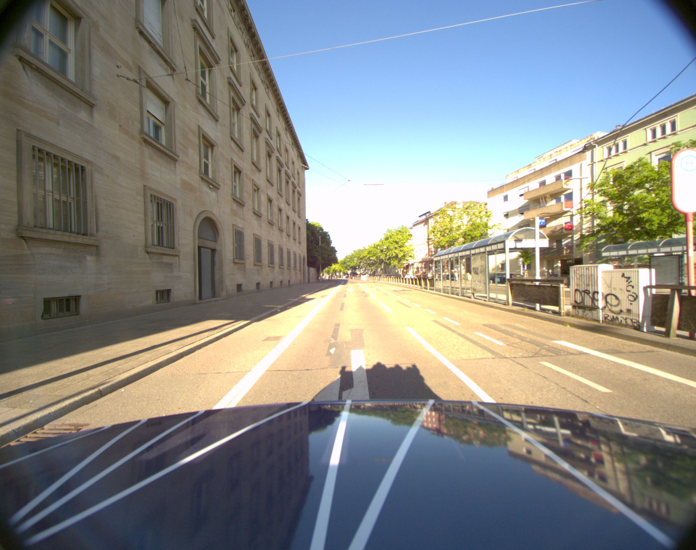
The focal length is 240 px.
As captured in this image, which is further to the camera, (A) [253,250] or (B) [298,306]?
(A) [253,250]

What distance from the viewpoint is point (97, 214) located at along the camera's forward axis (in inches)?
286

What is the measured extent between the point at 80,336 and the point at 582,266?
49.5 metres

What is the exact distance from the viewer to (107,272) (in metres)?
7.47

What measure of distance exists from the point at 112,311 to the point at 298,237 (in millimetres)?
28384

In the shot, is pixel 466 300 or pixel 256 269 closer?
pixel 466 300

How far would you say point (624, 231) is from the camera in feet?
68.9

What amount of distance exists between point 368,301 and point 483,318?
727 cm

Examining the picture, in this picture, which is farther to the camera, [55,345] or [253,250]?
[253,250]

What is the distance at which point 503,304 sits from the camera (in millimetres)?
10984

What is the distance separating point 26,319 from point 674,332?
13.6 m

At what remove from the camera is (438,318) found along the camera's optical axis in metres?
8.71

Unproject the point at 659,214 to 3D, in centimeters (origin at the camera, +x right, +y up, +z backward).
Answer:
(2301, 471, -1816)

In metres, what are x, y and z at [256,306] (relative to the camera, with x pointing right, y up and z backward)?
(-4.83, -1.48, -12.75)

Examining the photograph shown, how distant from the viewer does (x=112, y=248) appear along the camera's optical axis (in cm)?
769

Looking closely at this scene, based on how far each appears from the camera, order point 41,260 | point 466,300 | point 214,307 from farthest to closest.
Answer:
point 466,300
point 214,307
point 41,260

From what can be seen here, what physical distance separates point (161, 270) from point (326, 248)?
51.2m

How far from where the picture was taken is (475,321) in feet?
26.0

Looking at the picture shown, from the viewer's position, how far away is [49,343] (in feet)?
18.6

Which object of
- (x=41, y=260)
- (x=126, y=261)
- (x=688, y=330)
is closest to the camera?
(x=688, y=330)

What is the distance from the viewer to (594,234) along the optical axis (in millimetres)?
23507

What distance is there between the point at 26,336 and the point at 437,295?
16.7 m

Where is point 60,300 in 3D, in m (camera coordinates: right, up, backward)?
(-7.42, -0.58, -6.27)
